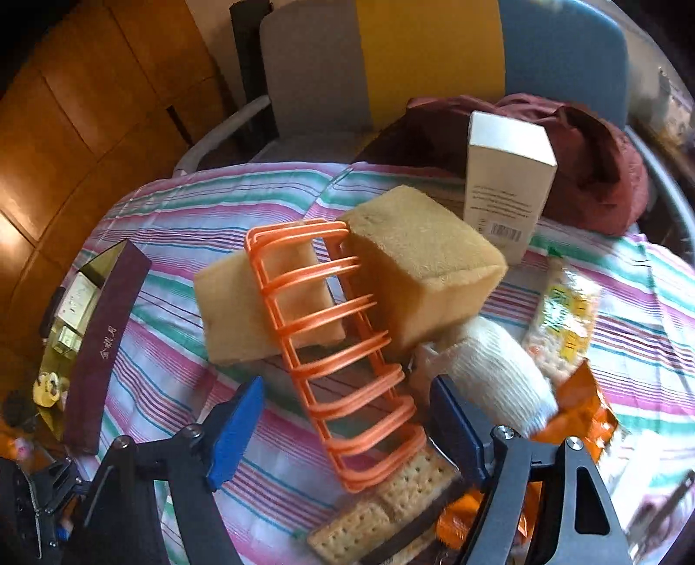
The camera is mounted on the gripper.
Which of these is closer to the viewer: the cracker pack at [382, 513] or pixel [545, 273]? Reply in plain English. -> The cracker pack at [382, 513] is closer to the camera.
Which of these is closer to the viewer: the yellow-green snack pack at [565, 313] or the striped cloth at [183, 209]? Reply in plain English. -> The yellow-green snack pack is closer to the camera.
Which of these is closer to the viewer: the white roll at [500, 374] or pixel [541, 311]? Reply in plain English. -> The white roll at [500, 374] is closer to the camera.
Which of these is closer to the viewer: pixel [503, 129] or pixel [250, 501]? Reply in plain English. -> Pixel [503, 129] is closer to the camera.
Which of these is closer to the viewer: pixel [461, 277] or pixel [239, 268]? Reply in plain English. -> Pixel [461, 277] is closer to the camera.
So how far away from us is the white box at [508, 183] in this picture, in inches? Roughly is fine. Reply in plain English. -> I'd estimate 5 inches.
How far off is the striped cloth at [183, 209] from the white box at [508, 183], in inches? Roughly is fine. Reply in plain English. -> roughly 17 inches
